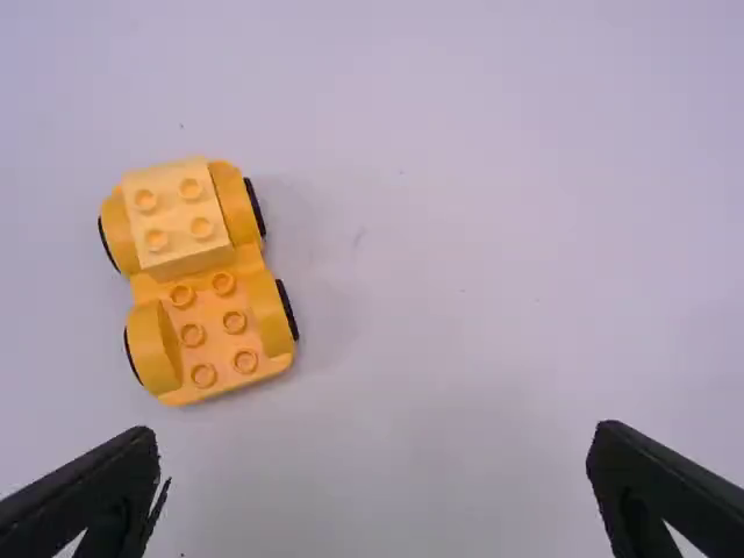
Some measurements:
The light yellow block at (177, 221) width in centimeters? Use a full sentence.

To fit around the light yellow block at (177, 221), the fingers should spread 3.2 centimeters.

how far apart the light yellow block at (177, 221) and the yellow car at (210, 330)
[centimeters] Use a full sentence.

The vector from the light yellow block at (177, 221) to the yellow car at (210, 330) has a length of 4.2 centimeters.

